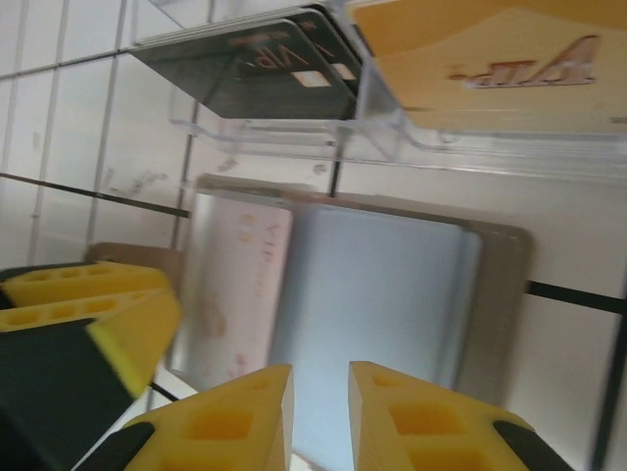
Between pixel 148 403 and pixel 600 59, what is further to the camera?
pixel 148 403

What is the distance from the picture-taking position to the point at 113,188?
0.26 metres

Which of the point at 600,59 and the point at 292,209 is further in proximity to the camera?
the point at 292,209

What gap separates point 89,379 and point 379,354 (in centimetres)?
9.9

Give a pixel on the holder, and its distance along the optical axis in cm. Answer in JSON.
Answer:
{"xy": [392, 294], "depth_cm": 13.0}

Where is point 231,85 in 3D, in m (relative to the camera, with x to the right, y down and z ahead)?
(-0.032, -0.060, 0.151)

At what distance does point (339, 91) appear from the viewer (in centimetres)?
13.2

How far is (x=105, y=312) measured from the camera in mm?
139

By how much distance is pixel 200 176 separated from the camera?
20.6 centimetres

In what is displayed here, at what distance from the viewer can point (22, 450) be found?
126 millimetres

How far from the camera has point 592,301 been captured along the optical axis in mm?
105

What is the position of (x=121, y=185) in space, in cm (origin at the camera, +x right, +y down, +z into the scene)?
(-12.5, -3.5, 25.2)

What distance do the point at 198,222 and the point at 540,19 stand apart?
161mm

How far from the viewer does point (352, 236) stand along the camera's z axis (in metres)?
0.14

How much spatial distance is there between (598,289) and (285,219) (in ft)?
0.35

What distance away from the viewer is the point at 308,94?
0.14 metres

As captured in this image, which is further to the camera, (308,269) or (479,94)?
(308,269)
